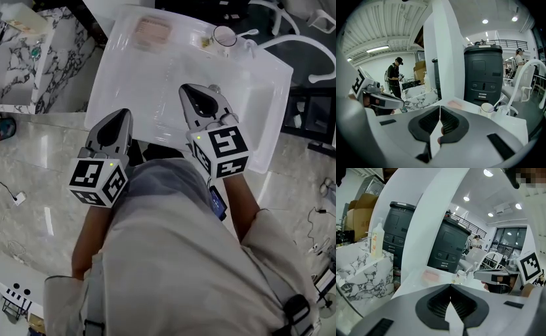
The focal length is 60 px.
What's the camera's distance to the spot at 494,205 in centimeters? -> approx. 319.9 cm
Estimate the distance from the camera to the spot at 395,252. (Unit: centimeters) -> approx. 77.2 cm
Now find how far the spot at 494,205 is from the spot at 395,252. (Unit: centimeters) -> approx. 675.8 cm
